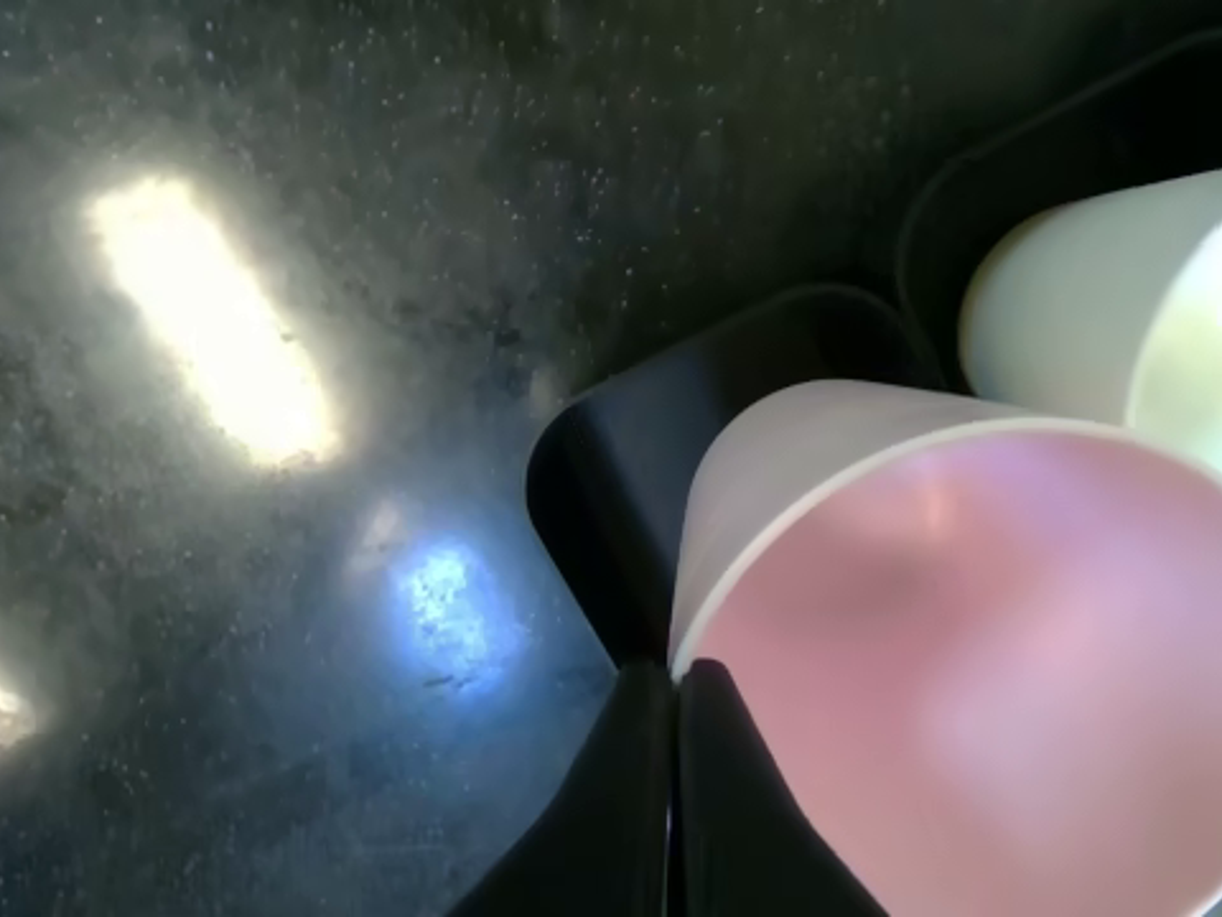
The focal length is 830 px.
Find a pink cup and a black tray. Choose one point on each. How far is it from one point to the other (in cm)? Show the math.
Pink cup: pixel (983, 729), depth ≈ 13.6 cm
Black tray: pixel (622, 447), depth ≈ 21.3 cm
Difference across the image ≈ 7.7 cm
Depth difference = 21.3 - 13.6 = 7.7 cm
Straight-line distance = sqrt(difference across the image^2 + depth difference^2) = sqrt(7.7^2 + 7.7^2) = 10.9 cm
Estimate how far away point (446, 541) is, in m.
0.215
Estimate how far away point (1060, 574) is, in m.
0.136
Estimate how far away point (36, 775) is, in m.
0.214
